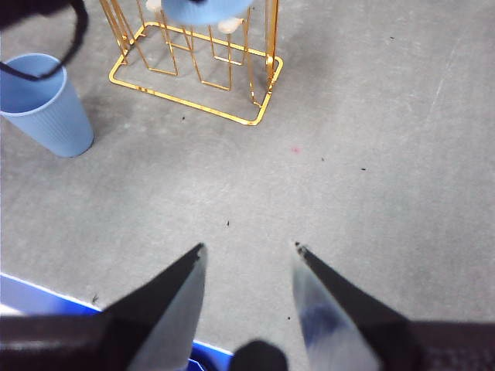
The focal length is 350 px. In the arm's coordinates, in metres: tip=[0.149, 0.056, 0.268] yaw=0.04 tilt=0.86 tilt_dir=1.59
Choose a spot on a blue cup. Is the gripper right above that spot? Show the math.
Blue cup: at (191, 11)
Spot straight below the gripper: (243, 327)
Offset right in the picture ≈ -0.046 m
Offset up in the picture ≈ 0.198 m
Picture right, in the arm's axes = (cos(yaw), sin(yaw)) = (cos(0.04), sin(0.04)) = (0.999, 0.040)
Picture up, in the arm's axes = (-sin(yaw), cos(yaw)) = (-0.040, 0.999)
Move = offset right * picture right + offset up * picture up = -0.046 * (0.999, 0.040) + 0.198 * (-0.040, 0.999) = (-0.054, 0.196) m
New position = tip + move = (0.149, 0.056) + (-0.054, 0.196) = (0.095, 0.252) m
Distance to move = sqrt((-0.054)^2 + 0.196^2) = 0.203 m
Lined up (within 0.02 m)? 0.203 >= 0.02, so no
